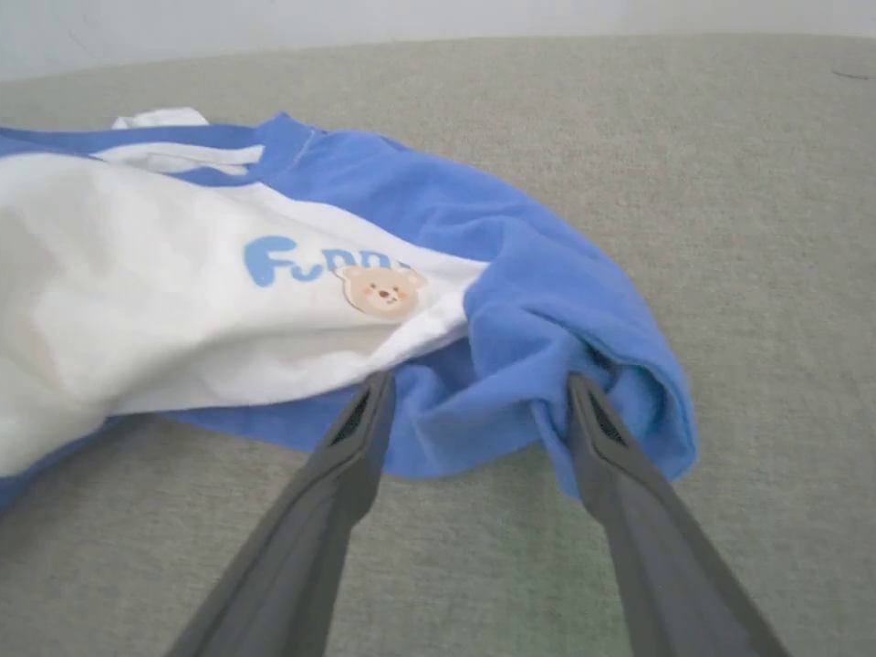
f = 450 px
**How wide does the hand have to open to take the small bear at (379, 286)? (Unit: inches) Roughly is fine.**
1 inch

**What's nearer the camera in this picture, the small bear at (379, 286) or the garment at (294, 183)?**
The small bear

